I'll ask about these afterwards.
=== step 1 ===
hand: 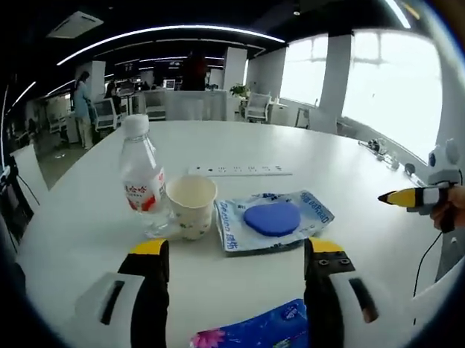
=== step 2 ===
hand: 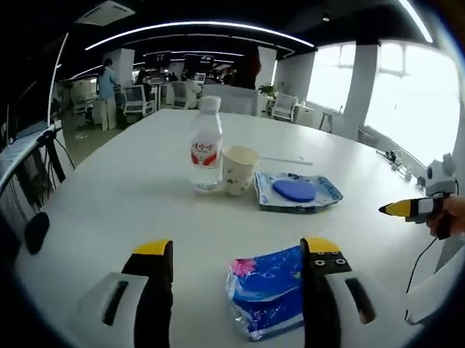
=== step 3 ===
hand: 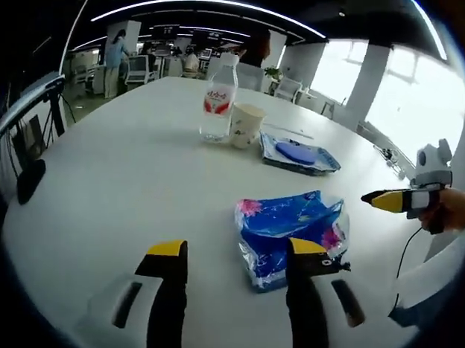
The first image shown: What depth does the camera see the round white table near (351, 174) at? Around 48.0 cm.
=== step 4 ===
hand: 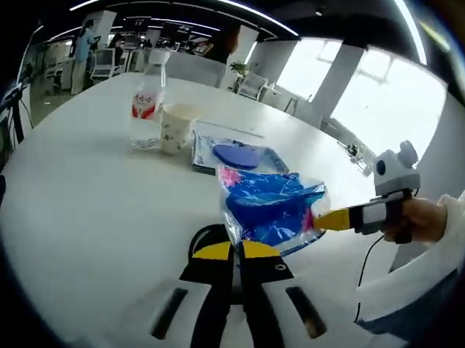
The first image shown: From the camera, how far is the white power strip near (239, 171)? Looks like 41.2 cm.
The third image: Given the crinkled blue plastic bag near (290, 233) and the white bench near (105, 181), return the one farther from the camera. The white bench, I'd say.
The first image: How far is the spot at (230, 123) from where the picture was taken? 88.6 cm from the camera.
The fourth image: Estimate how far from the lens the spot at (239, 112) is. 62.9 cm from the camera.
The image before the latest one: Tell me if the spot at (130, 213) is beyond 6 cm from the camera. yes
